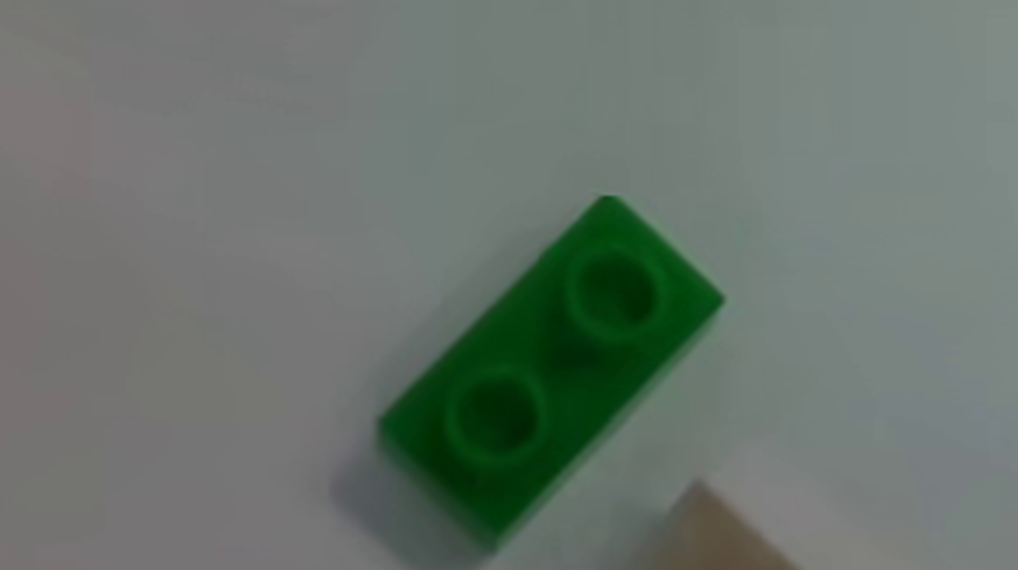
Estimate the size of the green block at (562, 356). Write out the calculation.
Actual size ~ 3.0 cm
Edges: (431, 488), (669, 250)
Size in the image = sqrt((669 - 431)**2 + (488 - 250)**2) = 337 px
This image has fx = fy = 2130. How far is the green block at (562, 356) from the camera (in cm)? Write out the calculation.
Depth = focal length * actual size / size in the image = 2130 * 3.0 / 337 = 19.0 cm
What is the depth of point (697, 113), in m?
0.208
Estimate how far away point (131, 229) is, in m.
0.197
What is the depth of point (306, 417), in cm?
19.4
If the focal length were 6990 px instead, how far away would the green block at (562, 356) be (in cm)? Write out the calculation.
Depth = focal length * actual size / size in the image = 6990 * 3.0 / 337 = 62.2 cm
